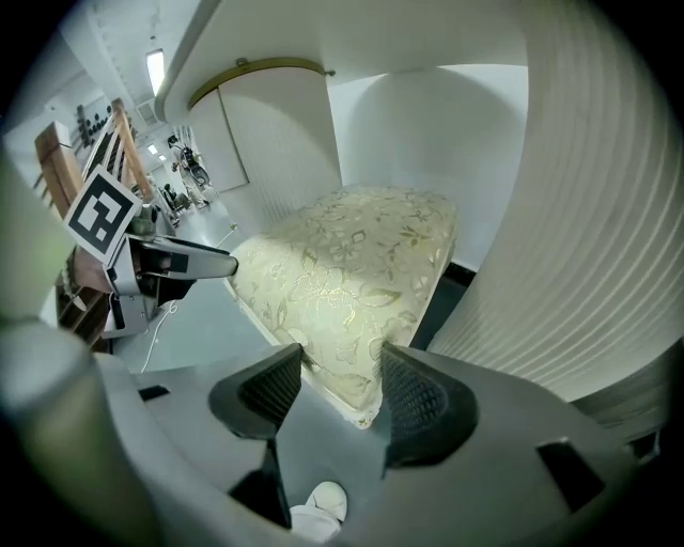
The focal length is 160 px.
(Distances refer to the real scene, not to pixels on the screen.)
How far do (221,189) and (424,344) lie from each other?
0.776m

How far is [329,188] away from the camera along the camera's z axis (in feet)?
1.423

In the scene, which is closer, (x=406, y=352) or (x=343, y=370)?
(x=406, y=352)

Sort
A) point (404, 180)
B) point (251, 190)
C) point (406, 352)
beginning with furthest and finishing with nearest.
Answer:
point (404, 180) > point (251, 190) > point (406, 352)

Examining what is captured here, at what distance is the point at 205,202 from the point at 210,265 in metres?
4.028

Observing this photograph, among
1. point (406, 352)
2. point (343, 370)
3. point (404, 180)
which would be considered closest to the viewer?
point (406, 352)

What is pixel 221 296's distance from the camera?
78.5 cm

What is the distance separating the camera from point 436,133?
1.171ft

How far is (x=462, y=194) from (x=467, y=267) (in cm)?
29.6

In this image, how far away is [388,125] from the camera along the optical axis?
1.421 ft

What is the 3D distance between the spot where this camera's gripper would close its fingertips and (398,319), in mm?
49

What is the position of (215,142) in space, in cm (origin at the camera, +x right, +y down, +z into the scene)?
(-27.8, -28.0, 24.5)

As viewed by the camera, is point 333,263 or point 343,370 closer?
point 343,370

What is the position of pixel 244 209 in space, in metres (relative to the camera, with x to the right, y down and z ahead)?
(-0.255, -0.157, 0.372)

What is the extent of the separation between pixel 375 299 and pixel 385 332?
0.023m

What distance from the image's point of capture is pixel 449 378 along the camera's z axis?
0.048m

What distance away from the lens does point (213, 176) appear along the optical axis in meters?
0.318

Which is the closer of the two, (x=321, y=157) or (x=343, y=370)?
(x=343, y=370)

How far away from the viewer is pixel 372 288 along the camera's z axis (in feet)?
0.372

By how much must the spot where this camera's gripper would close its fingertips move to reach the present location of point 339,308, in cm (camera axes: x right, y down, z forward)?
(0.5, -2.7, 0.3)

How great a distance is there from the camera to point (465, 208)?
44.2 centimetres

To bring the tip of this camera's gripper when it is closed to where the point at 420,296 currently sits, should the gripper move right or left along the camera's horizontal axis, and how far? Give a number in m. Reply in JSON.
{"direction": "right", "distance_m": 0.065}

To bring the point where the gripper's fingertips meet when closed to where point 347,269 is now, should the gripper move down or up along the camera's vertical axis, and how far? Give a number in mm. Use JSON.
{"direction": "up", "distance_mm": 53}

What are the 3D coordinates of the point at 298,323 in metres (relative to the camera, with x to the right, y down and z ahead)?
(-0.030, 0.038, 0.109)

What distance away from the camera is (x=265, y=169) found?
30.7cm

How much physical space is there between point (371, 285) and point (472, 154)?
535 millimetres

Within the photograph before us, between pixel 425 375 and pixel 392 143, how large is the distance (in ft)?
2.160
